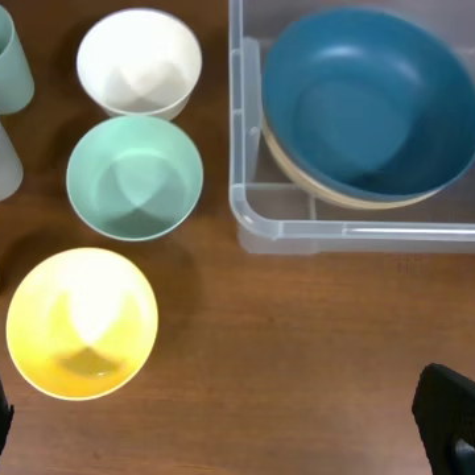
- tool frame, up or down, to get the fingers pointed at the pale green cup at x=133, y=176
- Down.
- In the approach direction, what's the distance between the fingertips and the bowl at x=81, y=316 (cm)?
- About 24.3cm.
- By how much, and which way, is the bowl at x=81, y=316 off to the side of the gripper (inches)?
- 4.8in to the left.
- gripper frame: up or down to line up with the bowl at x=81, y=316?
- Down.
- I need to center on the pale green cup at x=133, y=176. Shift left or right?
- Left.
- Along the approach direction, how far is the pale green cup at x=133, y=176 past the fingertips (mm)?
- About 336mm.
